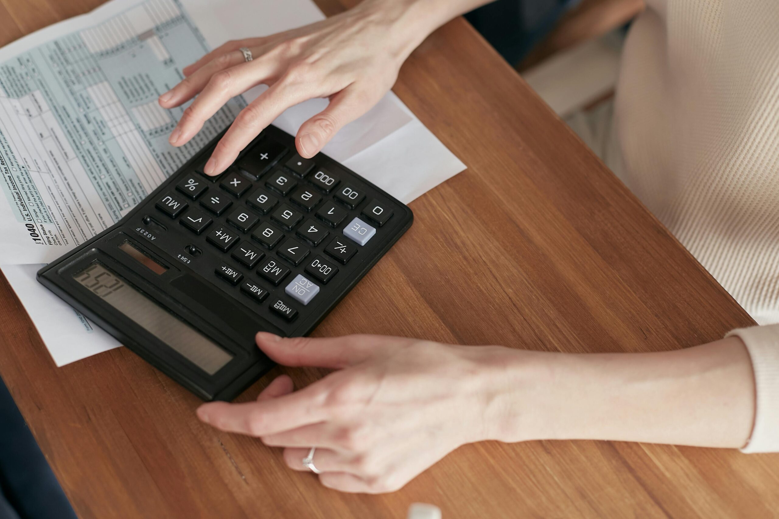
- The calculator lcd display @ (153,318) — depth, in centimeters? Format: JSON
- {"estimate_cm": 51.9}
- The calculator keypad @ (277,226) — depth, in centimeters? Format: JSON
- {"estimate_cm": 56.0}
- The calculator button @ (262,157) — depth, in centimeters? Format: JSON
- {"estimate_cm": 59.4}
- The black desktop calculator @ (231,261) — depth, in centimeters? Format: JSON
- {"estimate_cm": 54.7}
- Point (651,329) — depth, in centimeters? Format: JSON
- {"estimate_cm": 55.6}
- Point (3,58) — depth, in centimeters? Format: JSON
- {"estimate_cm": 65.1}
